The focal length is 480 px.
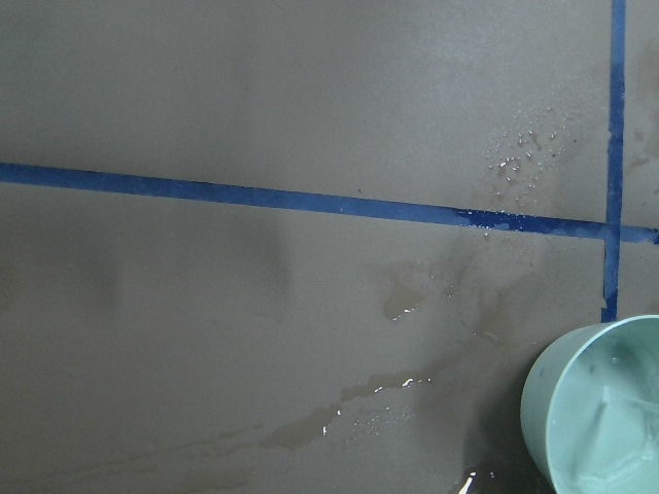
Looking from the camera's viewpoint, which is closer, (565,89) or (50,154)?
(50,154)

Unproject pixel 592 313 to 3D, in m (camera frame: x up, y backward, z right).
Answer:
(-0.038, -0.287, 0.158)

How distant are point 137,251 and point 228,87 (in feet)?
0.326

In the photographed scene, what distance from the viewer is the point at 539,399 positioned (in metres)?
0.251

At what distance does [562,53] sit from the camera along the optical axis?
0.289 meters

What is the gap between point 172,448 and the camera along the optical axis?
0.248 m

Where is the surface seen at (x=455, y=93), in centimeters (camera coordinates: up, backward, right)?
(9.1, -27.8, 7.3)

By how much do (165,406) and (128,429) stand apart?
21mm

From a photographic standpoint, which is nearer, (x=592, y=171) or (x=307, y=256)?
(x=307, y=256)

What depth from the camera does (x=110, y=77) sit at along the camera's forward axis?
0.816ft

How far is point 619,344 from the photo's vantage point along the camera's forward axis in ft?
0.910

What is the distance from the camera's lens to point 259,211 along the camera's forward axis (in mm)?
259

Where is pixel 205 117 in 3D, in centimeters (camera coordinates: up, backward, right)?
(7.0, -25.6, -6.6)

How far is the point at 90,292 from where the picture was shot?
0.244 metres

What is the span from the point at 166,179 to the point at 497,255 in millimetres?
190

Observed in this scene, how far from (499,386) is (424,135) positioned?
151 mm

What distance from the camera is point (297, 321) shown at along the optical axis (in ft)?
0.854

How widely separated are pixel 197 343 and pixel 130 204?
8.0 centimetres

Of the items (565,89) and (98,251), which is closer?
(98,251)

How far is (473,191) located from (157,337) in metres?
0.192

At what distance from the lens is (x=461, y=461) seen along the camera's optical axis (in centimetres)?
27.2
